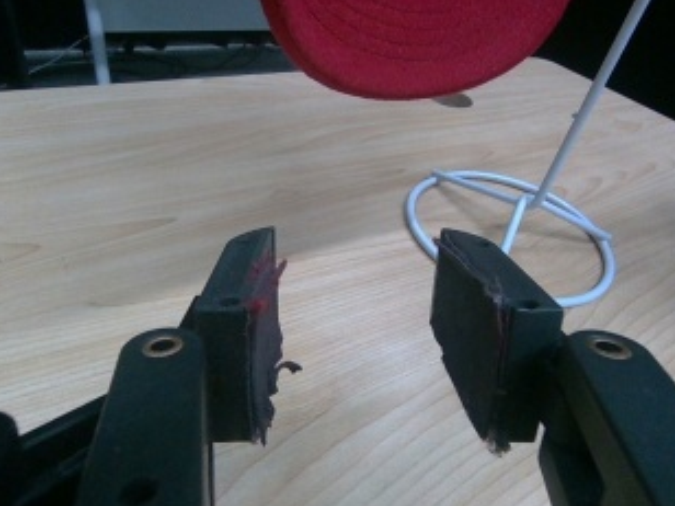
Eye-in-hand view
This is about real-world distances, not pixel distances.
spatial distance point (360, 150) to point (599, 371) = 32.8 cm
point (318, 27) vs point (174, 58) nearer = Point (318, 27)
farther one between point (360, 150) and point (3, 62) = Point (3, 62)
estimated depth of point (599, 371) = 6.6 cm
point (557, 316) depth from viewpoint = 7.6 cm
point (577, 384) camera range = 6.7 cm
